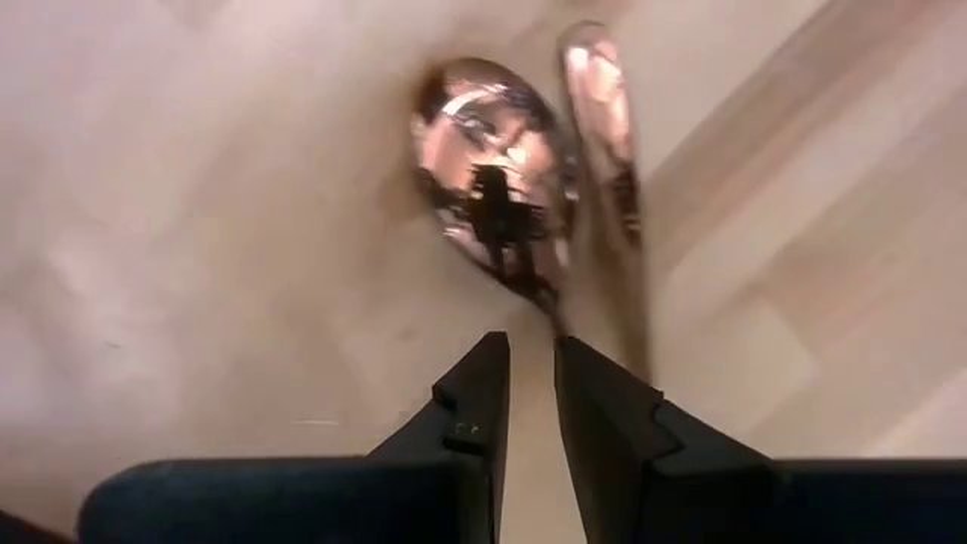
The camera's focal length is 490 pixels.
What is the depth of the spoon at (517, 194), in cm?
12.2
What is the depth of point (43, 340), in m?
0.117
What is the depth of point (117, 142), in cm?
10.5
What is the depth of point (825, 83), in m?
0.131
